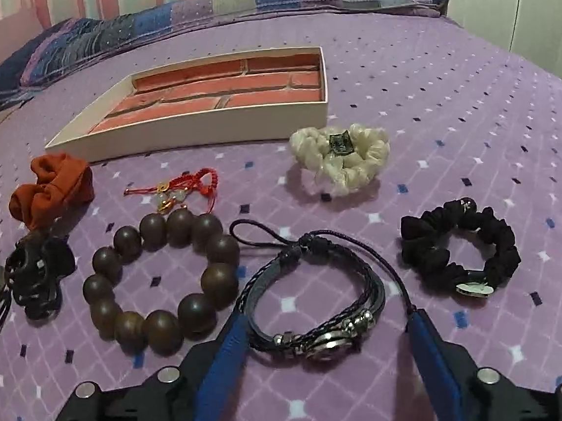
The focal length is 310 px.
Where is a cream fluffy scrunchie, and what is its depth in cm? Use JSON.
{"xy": [352, 171], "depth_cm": 17.7}
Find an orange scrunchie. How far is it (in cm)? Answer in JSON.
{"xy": [70, 187], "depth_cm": 17.1}
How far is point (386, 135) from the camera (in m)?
0.193
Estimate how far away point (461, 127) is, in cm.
26.6
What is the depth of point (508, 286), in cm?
14.5
